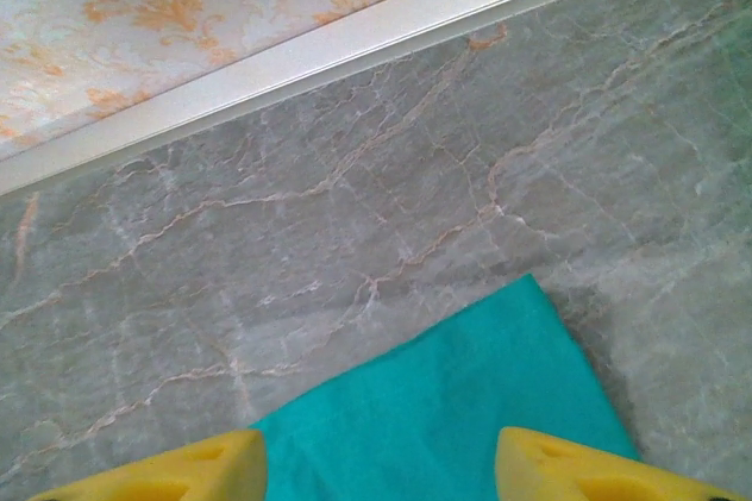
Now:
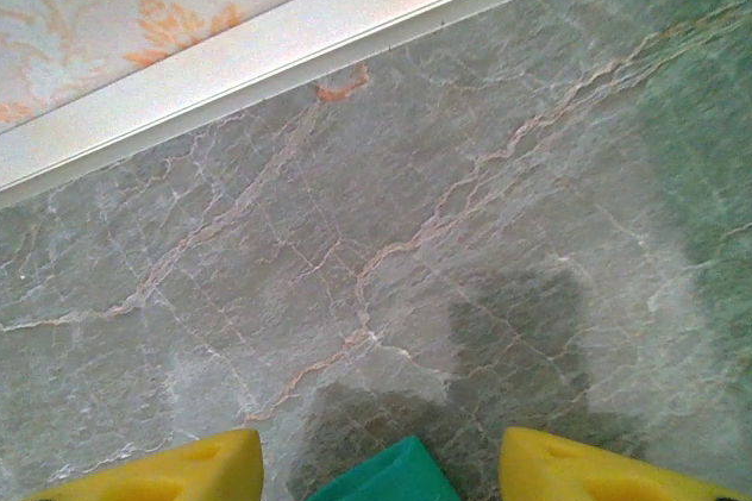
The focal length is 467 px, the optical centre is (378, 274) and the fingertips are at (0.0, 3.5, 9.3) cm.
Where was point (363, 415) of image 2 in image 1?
[488, 260]
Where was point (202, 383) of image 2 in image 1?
[372, 240]
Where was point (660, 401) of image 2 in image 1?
[698, 251]
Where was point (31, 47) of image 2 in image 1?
[255, 7]
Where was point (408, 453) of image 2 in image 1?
[521, 282]
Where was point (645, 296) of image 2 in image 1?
[694, 183]
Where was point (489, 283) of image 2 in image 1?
[584, 174]
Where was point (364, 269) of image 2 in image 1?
[495, 164]
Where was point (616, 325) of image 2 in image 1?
[671, 202]
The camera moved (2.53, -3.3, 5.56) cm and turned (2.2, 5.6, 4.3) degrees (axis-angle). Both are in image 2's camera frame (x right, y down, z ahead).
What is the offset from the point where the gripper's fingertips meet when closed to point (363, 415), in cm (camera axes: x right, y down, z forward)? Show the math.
In image 1: (488, 260)
Lens distortion: small
Without the rotation = (488, 260) rotated by (-2.2, -5.6, -4.3) degrees = (440, 272)
Parallax in y = 272 − 415 = -143 px
Pixels from centre = 272 − 274 = -2 px
Depth = (focal length × move down − pixels from centre × move ahead) ÷ parallax = (467 × (-3.3) − (-2) × 5.56) ÷ (-143) = (-1541.1 − (-11.12)) ÷ (-143) = -1529.98 ÷ (-143) = 10.7 cm
Right of the camera = (x − centre x) × depth ÷ focal length = (363 − 378) × 10.7 ÷ 467 = -0.3 cm
Down from the camera = (y − centre y) × depth ÷ focal length = (415 − 274) × 10.7 ÷ 467 = 3.2 cm
From the fingertips = (right, down, depth) − fingertips = (-0.3, 3.2, 10.7) − (0.0, 3.5, 9.3) = (-0.3, -0.3, 1.4) cm
Is that point where the fingertips would close? maybe
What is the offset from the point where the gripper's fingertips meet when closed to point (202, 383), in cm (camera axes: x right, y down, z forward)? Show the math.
In image 1: (372, 240)
Lens distortion: small
Without the rotation = (372, 240) rotated by (-2.2, -5.6, -4.3) degrees = (324, 260)
Parallax in y = 260 − 383 = -123 px
Pixels from centre = 260 − 274 = -14 px
Depth = (focal length × move down − pixels from centre × move ahead) ÷ parallax = (467 × (-3.3) − (-14) × 5.56) ÷ (-123) = (-1541.1 − (-77.84)) ÷ (-123) = -1463.26 ÷ (-123) = 11.9 cm
Right of the camera = (x − centre x) × depth ÷ focal length = (202 − 378) × 11.9 ÷ 467 = -4.5 cm
Down from the camera = (y − centre y) × depth ÷ focal length = (383 − 274) × 11.9 ÷ 467 = 2.8 cm
From the fingertips = (right, down, depth) − fingertips = (-4.5, 2.8, 11.9) − (0.0, 3.5, 9.3) = (-4.5, -0.7, 2.6) cm
Is that point where the fingertips would close? no
